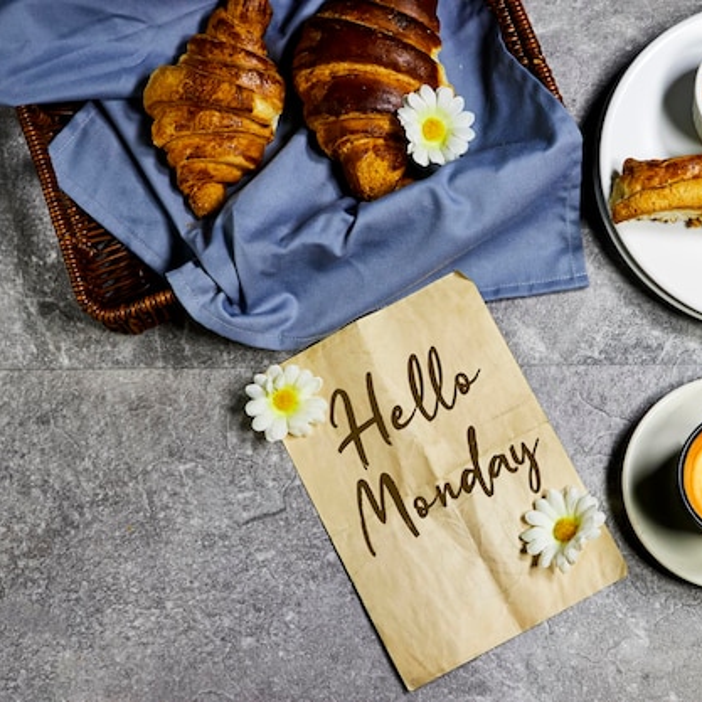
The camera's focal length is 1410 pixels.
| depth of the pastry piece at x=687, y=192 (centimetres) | 87.4 |
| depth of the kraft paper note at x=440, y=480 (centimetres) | 92.4 |
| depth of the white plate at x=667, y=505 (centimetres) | 90.8 |
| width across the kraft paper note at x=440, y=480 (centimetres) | 16.4 |
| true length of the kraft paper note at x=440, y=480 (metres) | 0.236 |
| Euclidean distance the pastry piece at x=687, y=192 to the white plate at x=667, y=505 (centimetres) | 20.1 |
